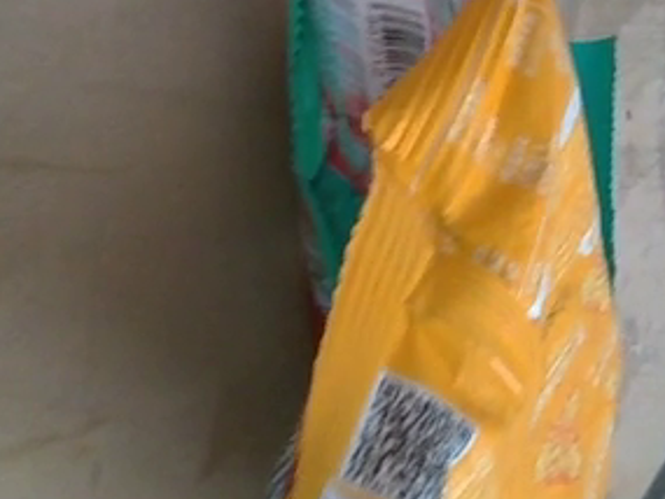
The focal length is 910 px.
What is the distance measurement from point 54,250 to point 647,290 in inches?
13.09

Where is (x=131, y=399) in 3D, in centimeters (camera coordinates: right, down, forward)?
(-3.5, 2.7, 16.1)

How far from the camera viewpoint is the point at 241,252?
0.18 m

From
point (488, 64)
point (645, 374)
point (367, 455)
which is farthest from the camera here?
point (645, 374)

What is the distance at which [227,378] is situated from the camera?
181 mm

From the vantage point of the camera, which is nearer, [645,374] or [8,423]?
[8,423]

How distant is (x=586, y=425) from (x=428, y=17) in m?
0.09

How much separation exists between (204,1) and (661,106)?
0.969ft

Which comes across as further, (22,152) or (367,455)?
(22,152)

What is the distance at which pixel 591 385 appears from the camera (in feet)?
0.60

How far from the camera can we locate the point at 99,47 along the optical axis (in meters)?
0.15

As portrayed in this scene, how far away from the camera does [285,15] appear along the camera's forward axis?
18.7cm

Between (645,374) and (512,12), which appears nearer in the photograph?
(512,12)

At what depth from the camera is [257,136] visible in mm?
183

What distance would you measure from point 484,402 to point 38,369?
0.233ft

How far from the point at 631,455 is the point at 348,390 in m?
0.35

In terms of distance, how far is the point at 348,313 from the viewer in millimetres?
116

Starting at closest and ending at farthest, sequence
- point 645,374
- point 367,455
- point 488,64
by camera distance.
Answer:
point 367,455
point 488,64
point 645,374

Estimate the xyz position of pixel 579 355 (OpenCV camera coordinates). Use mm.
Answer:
(48, 20, 174)

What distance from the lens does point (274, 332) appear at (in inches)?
7.57

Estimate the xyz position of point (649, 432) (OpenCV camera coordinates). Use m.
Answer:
(0.157, 0.091, 0.443)

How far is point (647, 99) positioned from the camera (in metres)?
0.39
